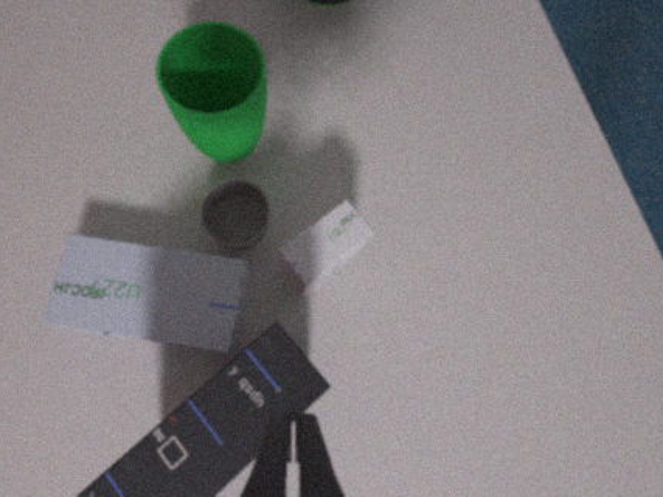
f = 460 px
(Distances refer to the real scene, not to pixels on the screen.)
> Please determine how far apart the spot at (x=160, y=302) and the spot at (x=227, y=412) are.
about 12.5 centimetres
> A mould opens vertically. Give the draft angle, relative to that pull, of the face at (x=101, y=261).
about 90 degrees
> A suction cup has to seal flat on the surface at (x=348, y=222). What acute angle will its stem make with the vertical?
about 0 degrees
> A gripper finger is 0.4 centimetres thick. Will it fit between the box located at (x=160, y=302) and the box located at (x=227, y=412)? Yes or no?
yes
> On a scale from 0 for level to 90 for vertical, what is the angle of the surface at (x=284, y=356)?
about 0 degrees
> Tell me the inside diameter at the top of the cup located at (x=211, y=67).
about 5.6 centimetres
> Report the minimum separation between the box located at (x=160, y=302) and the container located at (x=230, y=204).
about 0.7 centimetres
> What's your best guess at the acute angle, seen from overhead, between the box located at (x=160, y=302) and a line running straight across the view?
about 8 degrees
